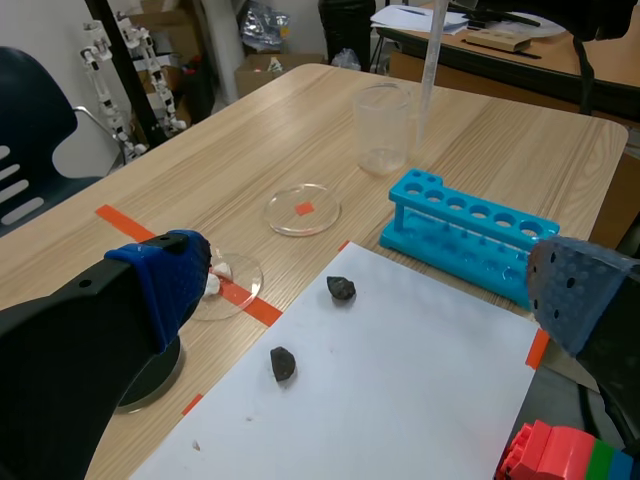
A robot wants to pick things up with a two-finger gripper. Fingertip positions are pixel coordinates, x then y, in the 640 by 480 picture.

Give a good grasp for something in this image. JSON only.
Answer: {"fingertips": [[261, 371], [307, 360]]}

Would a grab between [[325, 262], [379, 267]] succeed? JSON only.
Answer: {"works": false, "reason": "misses"}

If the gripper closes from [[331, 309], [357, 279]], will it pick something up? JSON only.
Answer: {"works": true}

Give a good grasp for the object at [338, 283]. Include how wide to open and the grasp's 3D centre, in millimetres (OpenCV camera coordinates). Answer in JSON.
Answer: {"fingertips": [[320, 288], [361, 293]], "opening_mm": 40, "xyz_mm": [17, 43, 385]}

